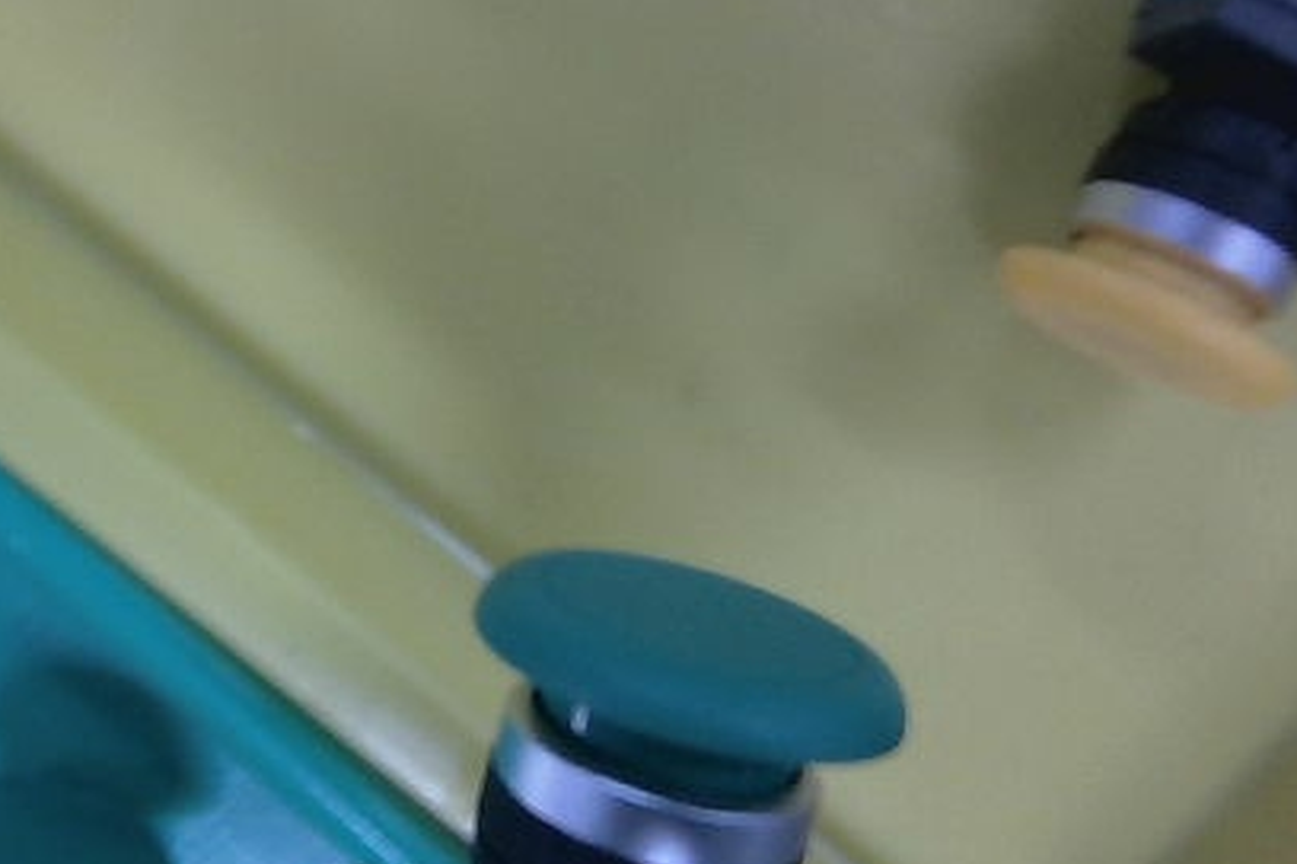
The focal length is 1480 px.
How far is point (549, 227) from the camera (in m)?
0.215
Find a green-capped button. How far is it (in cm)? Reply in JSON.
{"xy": [689, 680], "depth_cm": 13.3}
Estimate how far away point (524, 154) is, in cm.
21.3
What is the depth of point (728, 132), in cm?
21.1
